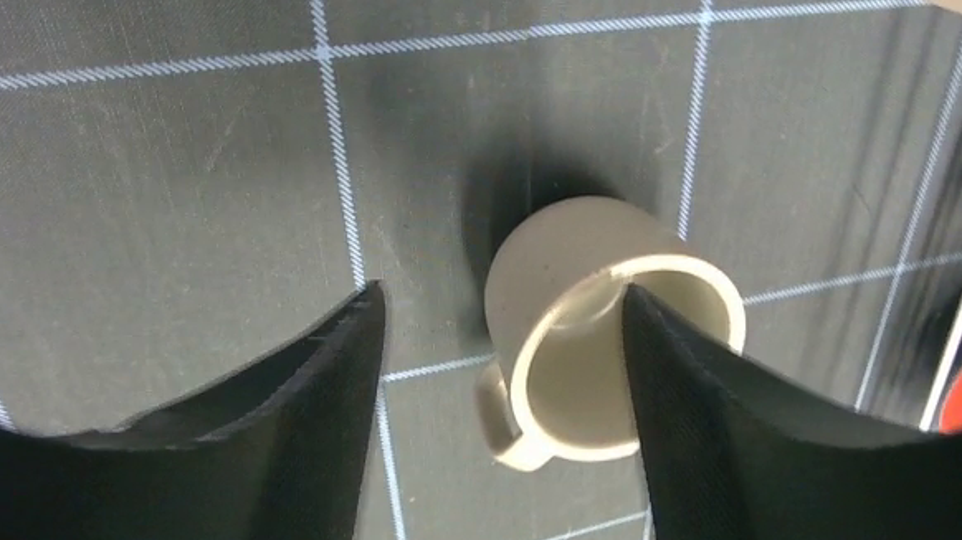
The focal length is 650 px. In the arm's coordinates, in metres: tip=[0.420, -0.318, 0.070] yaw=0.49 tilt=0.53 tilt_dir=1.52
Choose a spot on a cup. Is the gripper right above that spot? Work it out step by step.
Cup: at (554, 390)
Where the gripper would land: (452, 212)
Gap right in the image ≈ 0.021 m
Gap up in the image ≈ -0.044 m
Image right, in the arm's axes = (cos(yaw), sin(yaw)) = (cos(0.49), sin(0.49)) = (0.882, 0.471)
Image up, in the arm's axes = (-sin(yaw), cos(yaw)) = (-0.471, 0.882)
Move = gap right × image right + gap up × image up = 0.021 × (0.882, 0.471) + (-0.044) × (-0.471, 0.882) = (0.039, -0.029) m
New position = tip + move = (0.420, -0.318) + (0.039, -0.029) = (0.459, -0.347) m
Length of the move = √(0.039² + (-0.029)²) = 0.049 m
Lined up (within 0.02 m)? 0.049 ≥ 0.02, so no
